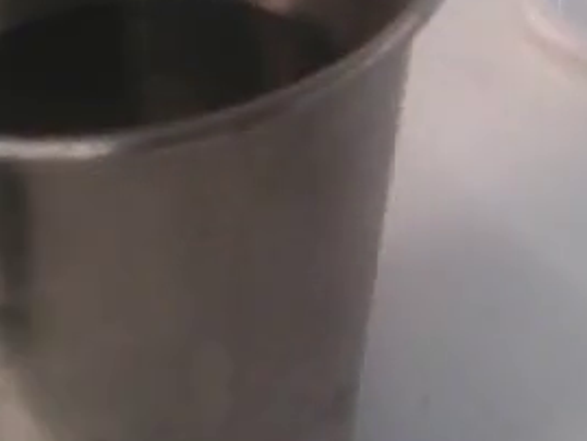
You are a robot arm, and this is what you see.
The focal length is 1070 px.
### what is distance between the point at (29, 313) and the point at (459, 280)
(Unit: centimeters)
15.5

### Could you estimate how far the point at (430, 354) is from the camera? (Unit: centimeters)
25.2

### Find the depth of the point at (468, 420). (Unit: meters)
0.239

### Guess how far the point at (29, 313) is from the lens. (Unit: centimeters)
13.0

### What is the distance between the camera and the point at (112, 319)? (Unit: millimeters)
131

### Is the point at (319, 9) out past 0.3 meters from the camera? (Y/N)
N

